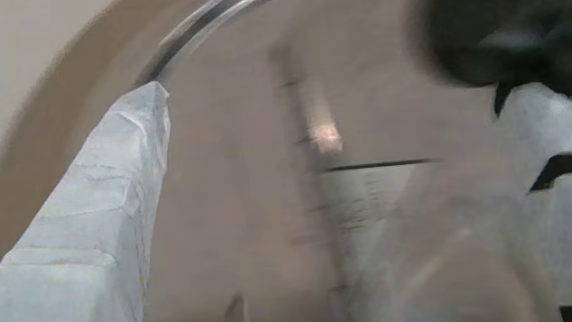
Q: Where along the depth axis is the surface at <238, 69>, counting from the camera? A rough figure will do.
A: Measured from the camera, the surface at <238, 69> is 22 centimetres away.
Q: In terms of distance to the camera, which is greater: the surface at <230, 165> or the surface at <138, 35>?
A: Between the surface at <230, 165> and the surface at <138, 35>, the more distant from the lens is the surface at <138, 35>.
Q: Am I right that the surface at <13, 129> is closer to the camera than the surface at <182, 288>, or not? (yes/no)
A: no
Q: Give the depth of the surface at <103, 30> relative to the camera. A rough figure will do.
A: The camera is separated from the surface at <103, 30> by 24 centimetres.
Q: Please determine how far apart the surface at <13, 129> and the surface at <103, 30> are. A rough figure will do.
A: The distance from the surface at <13, 129> to the surface at <103, 30> is 6 centimetres.
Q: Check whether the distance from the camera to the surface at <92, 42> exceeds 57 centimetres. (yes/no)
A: no
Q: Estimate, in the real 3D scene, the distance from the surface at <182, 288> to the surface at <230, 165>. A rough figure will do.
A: The vector from the surface at <182, 288> to the surface at <230, 165> has a length of 4 centimetres.
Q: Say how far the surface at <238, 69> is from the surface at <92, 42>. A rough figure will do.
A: The segment joining the surface at <238, 69> and the surface at <92, 42> has a length of 6 centimetres.
